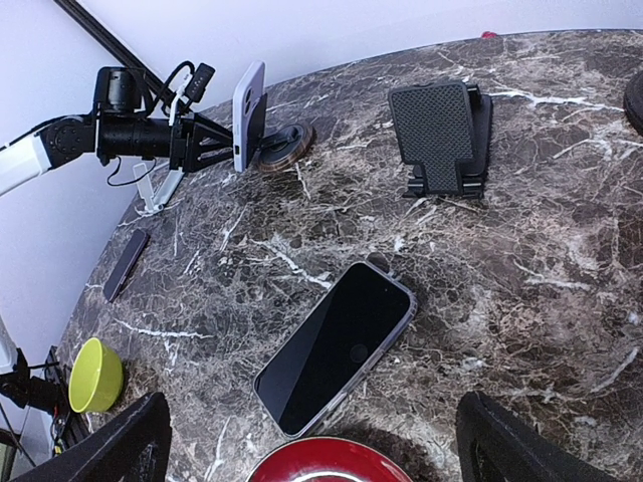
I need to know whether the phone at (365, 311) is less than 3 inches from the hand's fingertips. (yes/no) No.
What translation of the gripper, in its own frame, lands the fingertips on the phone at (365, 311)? Right: 1.6 inches, then down: 2.9 inches, then forward: 5.9 inches.
